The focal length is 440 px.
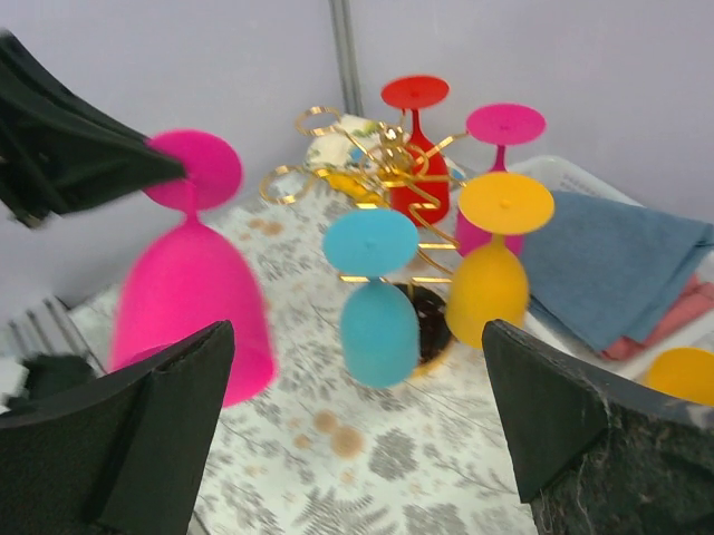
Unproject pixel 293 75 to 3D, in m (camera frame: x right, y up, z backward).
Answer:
(-0.135, 0.400, -0.879)

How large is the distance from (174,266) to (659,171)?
0.670m

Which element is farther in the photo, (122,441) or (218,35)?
(218,35)

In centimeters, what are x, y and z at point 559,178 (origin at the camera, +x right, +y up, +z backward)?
(32.0, 15.1, -69.9)

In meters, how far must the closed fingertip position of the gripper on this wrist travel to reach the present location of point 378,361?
0.262

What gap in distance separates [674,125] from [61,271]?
974 mm

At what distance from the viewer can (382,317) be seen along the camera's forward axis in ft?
1.255

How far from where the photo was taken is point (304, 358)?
62.9cm

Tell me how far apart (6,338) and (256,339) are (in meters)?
0.723

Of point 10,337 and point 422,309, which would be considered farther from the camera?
point 10,337

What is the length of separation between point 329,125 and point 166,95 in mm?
382

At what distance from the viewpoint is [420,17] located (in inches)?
29.60

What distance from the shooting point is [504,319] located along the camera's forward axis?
16.32 inches

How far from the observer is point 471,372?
0.586 m

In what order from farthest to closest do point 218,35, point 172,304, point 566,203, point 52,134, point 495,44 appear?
1. point 218,35
2. point 495,44
3. point 566,203
4. point 52,134
5. point 172,304

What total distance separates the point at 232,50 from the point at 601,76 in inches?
23.53

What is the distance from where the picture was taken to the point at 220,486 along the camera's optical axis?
20.64 inches

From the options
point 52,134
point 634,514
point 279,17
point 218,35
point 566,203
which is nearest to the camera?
point 634,514

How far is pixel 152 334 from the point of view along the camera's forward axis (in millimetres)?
200

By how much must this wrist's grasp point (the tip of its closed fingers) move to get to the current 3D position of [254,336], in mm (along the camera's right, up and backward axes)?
(-54, -14, -76)

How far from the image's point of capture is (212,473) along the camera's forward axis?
1.756 ft

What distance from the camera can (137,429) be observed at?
86mm

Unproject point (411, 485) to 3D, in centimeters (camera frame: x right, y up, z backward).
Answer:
(5.8, -24.7, -50.3)

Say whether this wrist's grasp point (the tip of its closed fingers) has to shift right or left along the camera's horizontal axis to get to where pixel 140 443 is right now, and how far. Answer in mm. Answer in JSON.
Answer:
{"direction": "left", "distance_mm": 43}

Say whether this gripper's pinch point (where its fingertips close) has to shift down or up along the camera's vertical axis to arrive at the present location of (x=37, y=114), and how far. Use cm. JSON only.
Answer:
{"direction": "up", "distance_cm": 10.8}

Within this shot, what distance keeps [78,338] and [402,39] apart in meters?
0.767

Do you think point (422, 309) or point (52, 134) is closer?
point (52, 134)
